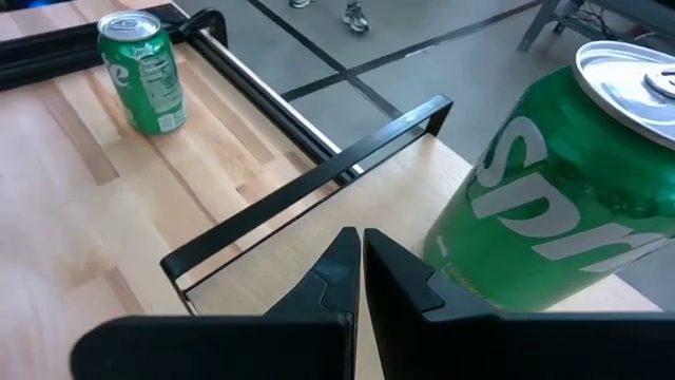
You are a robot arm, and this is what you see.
Distance from the fingertips to the green soda can near column 559, row 211: 2.6 inches.
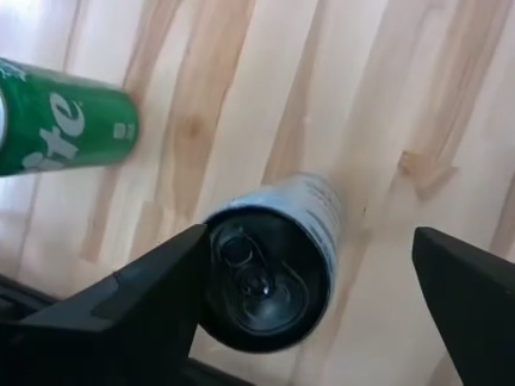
Distance from the fingertips to the green can: 6.8 inches.
